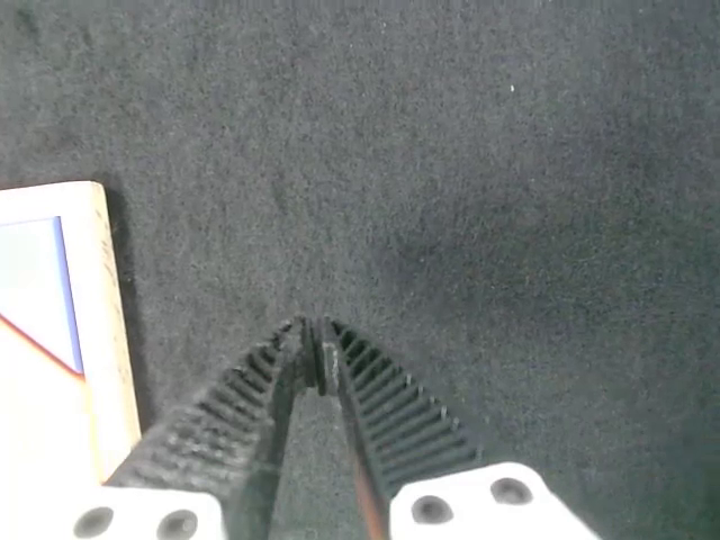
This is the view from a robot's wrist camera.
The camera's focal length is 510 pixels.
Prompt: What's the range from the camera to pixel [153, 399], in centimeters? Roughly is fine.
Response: 16 cm

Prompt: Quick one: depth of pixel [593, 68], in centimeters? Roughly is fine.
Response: 15 cm

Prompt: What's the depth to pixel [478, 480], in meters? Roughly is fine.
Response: 0.08 m

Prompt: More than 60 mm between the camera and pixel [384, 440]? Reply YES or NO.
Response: YES

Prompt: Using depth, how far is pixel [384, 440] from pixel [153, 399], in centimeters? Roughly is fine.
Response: 10 cm

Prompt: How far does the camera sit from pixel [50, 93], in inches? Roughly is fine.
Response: 6 in

